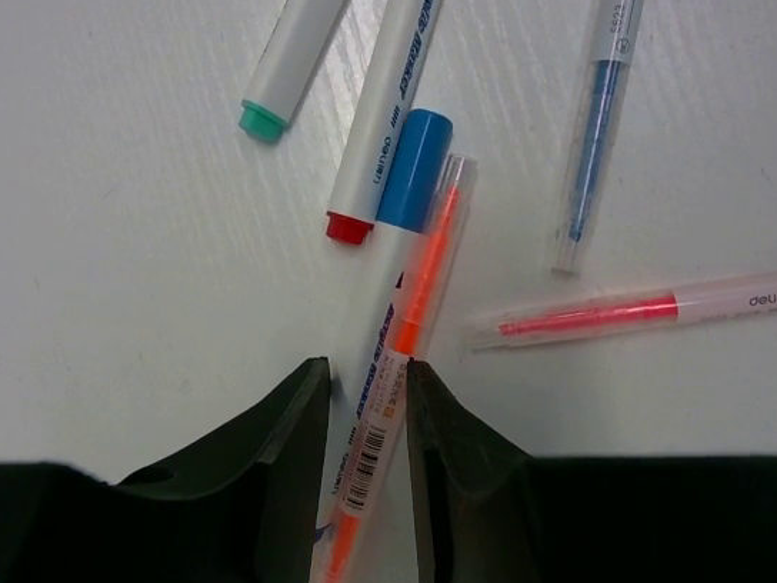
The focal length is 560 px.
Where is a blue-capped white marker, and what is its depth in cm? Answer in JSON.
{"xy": [413, 169], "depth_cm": 14.3}
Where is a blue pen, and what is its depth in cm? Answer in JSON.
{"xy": [599, 120], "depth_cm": 14.3}
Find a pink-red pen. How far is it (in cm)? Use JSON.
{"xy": [642, 309], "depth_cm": 14.8}
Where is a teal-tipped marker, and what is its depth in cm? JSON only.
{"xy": [303, 42], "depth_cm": 14.4}
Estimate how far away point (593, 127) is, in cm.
14.4
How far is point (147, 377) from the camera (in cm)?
16.0
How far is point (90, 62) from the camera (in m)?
0.15
